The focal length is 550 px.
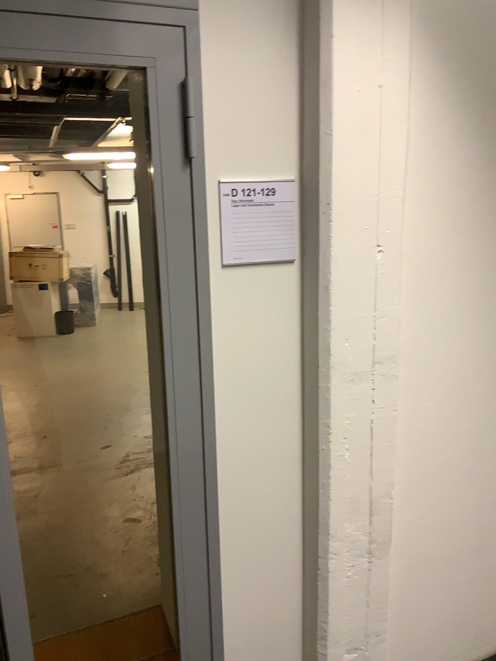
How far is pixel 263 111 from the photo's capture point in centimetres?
140

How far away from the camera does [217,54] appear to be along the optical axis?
4.37ft

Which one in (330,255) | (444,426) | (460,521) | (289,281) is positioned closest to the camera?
(330,255)

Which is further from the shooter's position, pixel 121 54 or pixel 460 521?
pixel 460 521

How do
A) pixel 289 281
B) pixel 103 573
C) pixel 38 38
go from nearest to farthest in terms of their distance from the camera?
pixel 38 38, pixel 289 281, pixel 103 573

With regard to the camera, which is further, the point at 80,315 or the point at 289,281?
the point at 80,315

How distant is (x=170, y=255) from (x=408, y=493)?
103 centimetres

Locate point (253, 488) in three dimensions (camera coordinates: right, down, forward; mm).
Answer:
(18, 482, 1606)

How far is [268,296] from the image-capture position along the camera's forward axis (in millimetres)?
1506

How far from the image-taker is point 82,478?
4047mm

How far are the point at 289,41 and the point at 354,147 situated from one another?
0.31 m

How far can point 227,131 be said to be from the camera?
1.38 meters

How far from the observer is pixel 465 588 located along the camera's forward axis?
1.90 m

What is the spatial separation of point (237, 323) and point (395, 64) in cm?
77

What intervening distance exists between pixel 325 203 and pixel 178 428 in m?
0.71

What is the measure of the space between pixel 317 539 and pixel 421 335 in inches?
26.5

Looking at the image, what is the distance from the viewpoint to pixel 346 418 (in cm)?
153

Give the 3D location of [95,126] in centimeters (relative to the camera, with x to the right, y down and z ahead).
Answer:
(-91, -118, 330)

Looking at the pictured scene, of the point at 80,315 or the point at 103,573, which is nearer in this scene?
the point at 103,573

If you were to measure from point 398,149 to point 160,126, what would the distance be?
2.03 feet

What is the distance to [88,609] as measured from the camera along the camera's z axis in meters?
2.72

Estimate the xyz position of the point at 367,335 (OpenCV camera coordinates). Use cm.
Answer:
(33, 3, 150)

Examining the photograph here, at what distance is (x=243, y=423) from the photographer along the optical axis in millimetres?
1553
